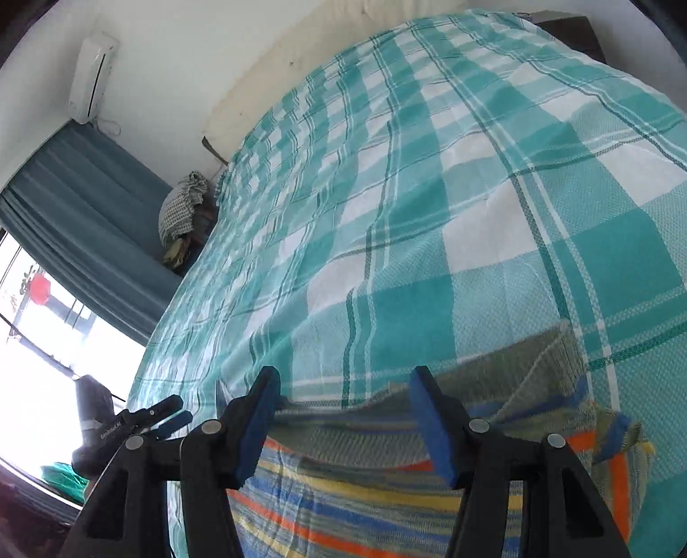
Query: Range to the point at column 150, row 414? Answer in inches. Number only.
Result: 8.1
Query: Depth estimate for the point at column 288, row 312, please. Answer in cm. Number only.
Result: 32.6
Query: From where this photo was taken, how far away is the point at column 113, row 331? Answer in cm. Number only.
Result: 162.4
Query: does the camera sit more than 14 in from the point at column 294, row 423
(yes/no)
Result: no
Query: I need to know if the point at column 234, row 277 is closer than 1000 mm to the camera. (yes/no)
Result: yes
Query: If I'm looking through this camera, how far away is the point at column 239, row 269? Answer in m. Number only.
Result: 0.651
